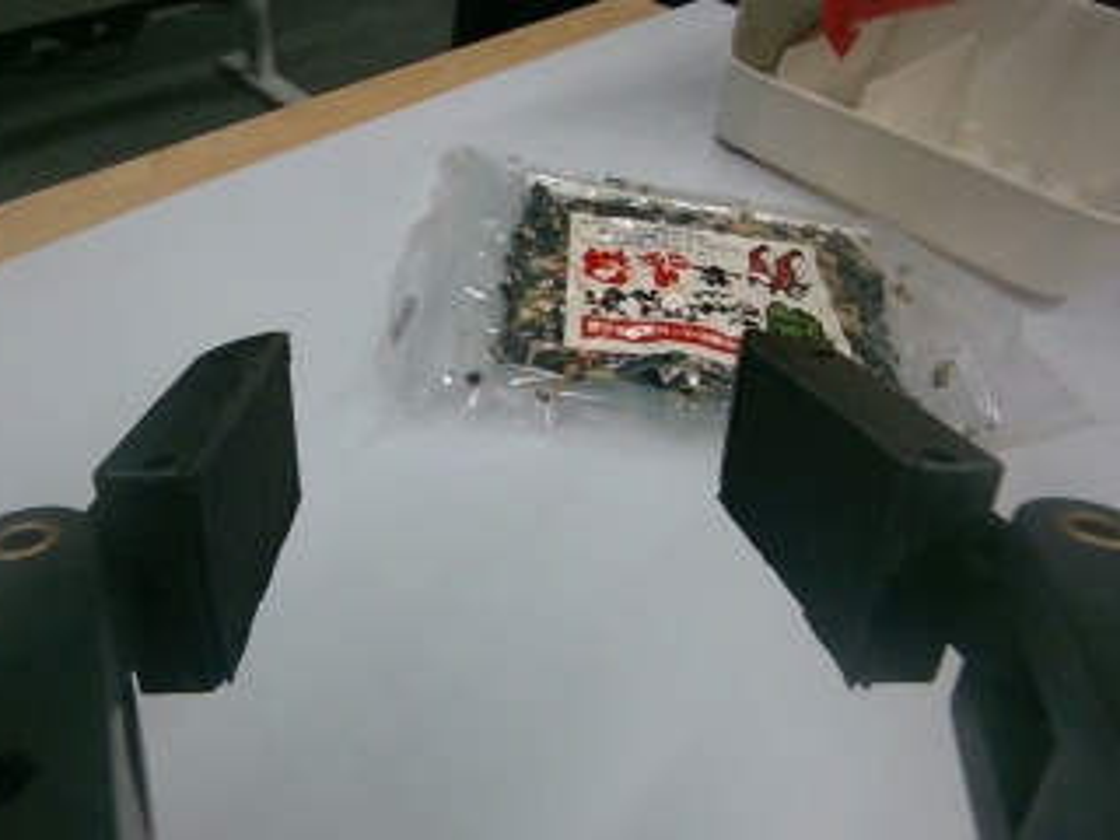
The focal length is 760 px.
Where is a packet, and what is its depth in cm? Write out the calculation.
Location: (582, 292)
Edge pixels: (399, 269), (1056, 375)
Size in pixels = √((1056 − 399)² + (375 − 269)²) = 665 px
Real size ≈ 27.7 cm
Distance = focal length × real size / size in pixels = 760 × 27.7 / 665 = 31.7 cm
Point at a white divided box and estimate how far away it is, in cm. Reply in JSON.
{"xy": [1002, 120], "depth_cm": 45.0}
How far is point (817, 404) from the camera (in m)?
0.088
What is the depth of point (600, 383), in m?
0.297
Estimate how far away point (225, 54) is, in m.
1.972
